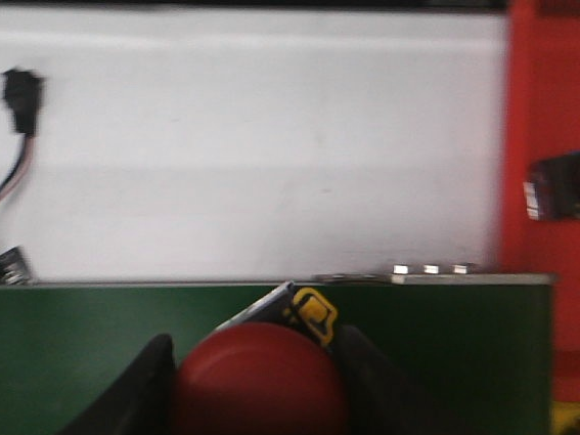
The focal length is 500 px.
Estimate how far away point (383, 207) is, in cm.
31.4
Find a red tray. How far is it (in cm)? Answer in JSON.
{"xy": [540, 133], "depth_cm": 30.9}
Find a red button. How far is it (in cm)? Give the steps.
Pixel: (259, 406)
Endpoints: (174, 406), (346, 406)
Span in the image = 346 - 174 = 172 px
True span ≈ 3.2 cm
Depth = focal length * true span / span in the image = 500 * 3.2 / 172 = 9.3 cm
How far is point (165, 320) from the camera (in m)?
0.244
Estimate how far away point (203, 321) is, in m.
0.243
